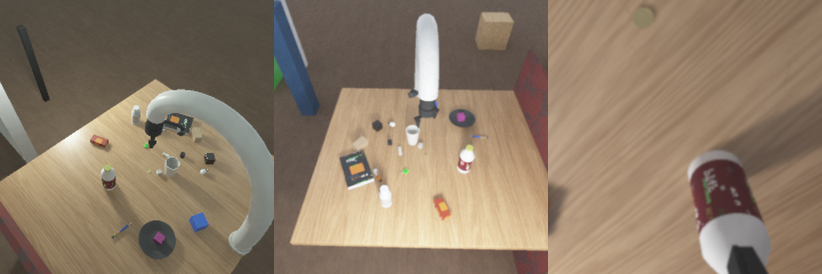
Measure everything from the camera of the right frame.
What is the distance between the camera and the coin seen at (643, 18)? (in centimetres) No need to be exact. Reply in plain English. The camera is 30cm from the coin seen at (643, 18).
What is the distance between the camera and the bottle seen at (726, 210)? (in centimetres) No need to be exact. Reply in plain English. The camera is 33cm from the bottle seen at (726, 210).
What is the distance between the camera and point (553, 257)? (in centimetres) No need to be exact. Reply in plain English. The camera is 48cm from point (553, 257).
